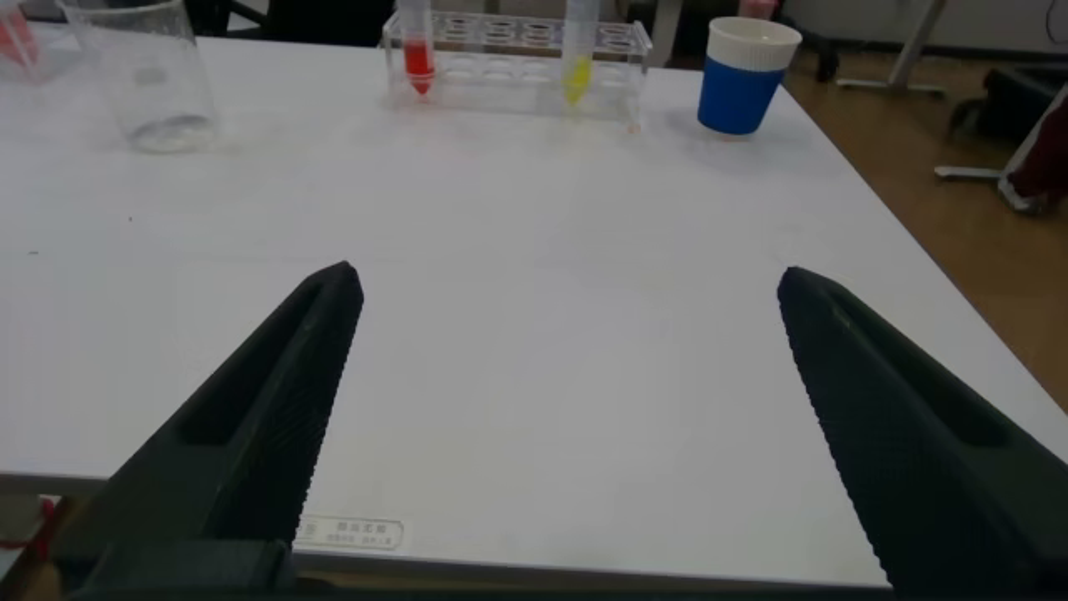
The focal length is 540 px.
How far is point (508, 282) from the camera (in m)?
0.345
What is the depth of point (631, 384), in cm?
28.9
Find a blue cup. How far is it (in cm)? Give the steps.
Location: (751, 42)
Endpoints: (705, 71), (779, 81)
Apparent span = √((779 - 705)² + (81 - 71)²) = 75 px
Real span ≈ 6.4 cm
Depth = focal length × real span / apparent span = 540 × 6.4 / 75 = 46.1 cm
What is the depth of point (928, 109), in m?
2.533
